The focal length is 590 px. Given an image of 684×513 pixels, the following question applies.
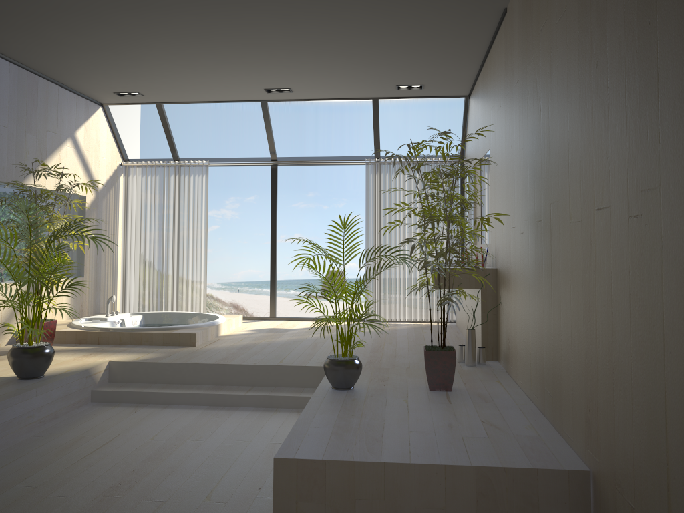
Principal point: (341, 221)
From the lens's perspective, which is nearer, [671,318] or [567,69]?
[671,318]

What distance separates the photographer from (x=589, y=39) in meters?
2.50

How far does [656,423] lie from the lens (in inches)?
72.4

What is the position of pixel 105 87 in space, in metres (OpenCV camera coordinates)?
(-2.67, -1.51, 6.69)

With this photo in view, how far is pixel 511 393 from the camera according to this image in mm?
3802

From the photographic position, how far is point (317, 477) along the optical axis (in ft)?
8.49

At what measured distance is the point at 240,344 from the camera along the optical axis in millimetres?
5767

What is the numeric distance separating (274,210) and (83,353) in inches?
127

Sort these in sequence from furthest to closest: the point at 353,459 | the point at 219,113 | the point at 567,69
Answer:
1. the point at 219,113
2. the point at 567,69
3. the point at 353,459

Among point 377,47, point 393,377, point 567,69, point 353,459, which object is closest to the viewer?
point 353,459

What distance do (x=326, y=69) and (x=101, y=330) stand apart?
11.2 feet

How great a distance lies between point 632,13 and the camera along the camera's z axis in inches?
79.8

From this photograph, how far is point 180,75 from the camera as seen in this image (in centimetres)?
622

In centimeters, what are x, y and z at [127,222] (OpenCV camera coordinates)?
(-286, 1, 791)

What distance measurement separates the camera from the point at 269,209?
1797cm

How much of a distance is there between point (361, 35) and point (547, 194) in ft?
8.27

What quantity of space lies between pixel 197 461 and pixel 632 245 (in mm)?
2542

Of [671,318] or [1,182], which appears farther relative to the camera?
[1,182]

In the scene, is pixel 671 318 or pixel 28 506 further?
pixel 28 506

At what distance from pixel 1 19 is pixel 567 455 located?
505 centimetres

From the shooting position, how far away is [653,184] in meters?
1.86

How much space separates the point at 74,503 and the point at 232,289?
15.0m

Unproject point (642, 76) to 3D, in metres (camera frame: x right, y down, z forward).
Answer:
(0.99, -0.48, 1.94)
